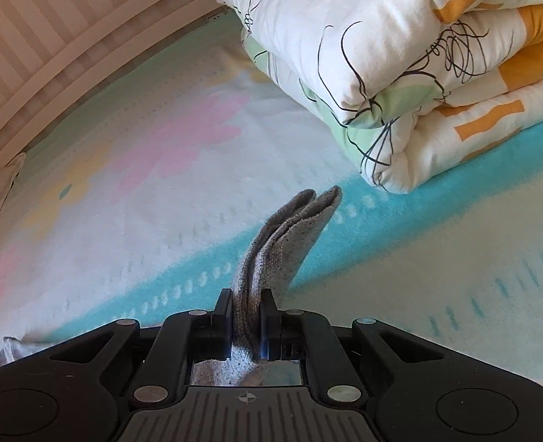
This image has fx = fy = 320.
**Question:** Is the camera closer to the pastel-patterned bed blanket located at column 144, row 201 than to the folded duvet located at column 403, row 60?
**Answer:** No

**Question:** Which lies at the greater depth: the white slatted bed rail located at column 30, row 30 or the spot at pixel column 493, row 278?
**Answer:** The white slatted bed rail located at column 30, row 30

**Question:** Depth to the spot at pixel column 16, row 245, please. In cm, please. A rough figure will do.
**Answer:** 68 cm

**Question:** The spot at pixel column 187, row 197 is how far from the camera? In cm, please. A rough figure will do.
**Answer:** 44 cm

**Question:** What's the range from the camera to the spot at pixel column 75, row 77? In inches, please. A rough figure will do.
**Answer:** 43 in

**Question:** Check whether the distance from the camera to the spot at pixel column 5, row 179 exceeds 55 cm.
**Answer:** Yes

